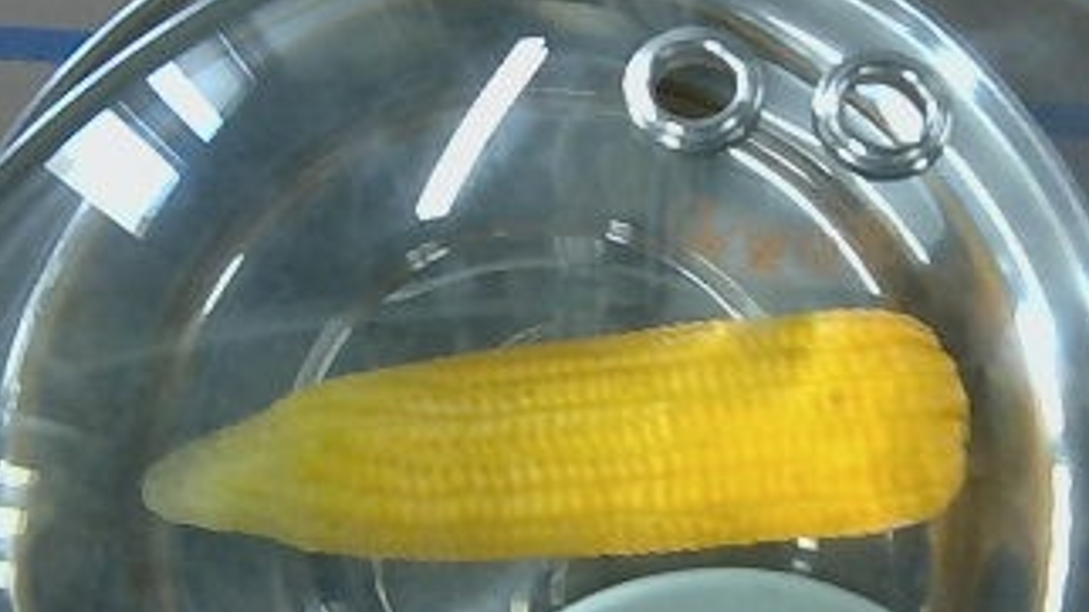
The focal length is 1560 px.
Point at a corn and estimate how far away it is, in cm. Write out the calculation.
Position in the image: (809, 424)
Opposite edges: (143, 487), (964, 411)
Size in pixels = √((964 - 143)² + (487 - 411)²) = 825 px
Actual size ≈ 13.6 cm
Distance = focal length · actual size / size in pixels = 1560 · 13.6 / 825 = 25.7 cm
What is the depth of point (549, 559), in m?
0.26
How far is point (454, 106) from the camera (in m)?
0.24
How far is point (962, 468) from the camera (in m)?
0.27
